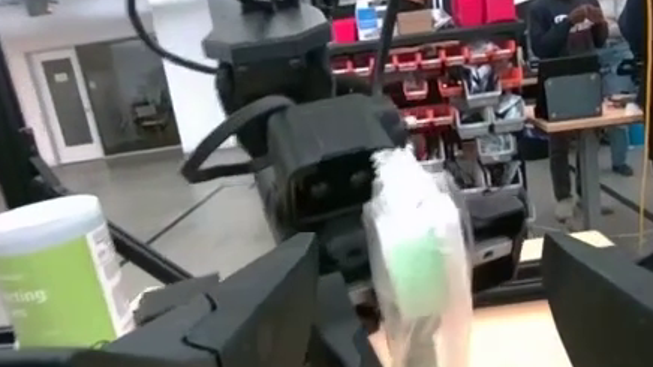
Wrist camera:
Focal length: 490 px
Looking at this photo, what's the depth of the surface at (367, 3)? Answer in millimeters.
2127 mm.

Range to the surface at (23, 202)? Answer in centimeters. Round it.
61 cm.

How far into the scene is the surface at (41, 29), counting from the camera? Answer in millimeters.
5392 mm.

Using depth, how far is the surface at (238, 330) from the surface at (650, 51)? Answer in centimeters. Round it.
208 cm.

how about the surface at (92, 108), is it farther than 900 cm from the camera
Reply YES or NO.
NO.

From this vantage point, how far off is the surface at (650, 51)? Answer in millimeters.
1660 mm.

